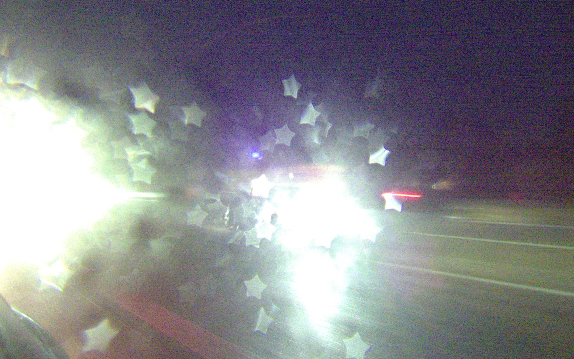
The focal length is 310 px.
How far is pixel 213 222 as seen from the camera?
32.3 ft

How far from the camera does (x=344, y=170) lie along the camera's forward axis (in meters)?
30.1

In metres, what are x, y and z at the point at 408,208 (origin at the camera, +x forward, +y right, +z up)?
(13.77, 5.39, -1.26)

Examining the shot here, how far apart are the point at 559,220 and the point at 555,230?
6.20 ft

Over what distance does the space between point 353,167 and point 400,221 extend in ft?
64.4

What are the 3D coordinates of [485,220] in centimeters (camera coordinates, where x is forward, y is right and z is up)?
(1157, 742, -149)

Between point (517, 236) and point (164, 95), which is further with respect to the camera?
point (517, 236)

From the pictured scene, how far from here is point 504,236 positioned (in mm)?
8047

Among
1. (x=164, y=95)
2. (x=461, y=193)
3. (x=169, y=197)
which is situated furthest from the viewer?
(x=169, y=197)

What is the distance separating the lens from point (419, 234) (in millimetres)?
8676

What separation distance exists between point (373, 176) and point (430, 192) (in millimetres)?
32480

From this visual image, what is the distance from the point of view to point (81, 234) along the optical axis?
959cm

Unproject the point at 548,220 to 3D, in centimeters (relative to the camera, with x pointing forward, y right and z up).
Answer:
(1052, 887, -134)

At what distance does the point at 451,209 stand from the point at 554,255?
6.66 metres

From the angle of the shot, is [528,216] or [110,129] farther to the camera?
[528,216]

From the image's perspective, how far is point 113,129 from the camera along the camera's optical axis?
3624 mm

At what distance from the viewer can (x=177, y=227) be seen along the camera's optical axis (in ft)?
36.4

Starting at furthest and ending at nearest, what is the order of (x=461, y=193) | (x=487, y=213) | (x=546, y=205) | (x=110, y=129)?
(x=461, y=193) > (x=487, y=213) > (x=546, y=205) > (x=110, y=129)

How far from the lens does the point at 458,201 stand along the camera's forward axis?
1252 cm

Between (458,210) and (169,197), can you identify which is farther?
(169,197)

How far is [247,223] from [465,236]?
5.91 metres

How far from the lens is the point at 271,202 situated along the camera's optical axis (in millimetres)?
9487

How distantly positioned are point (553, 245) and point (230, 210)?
8.11 metres
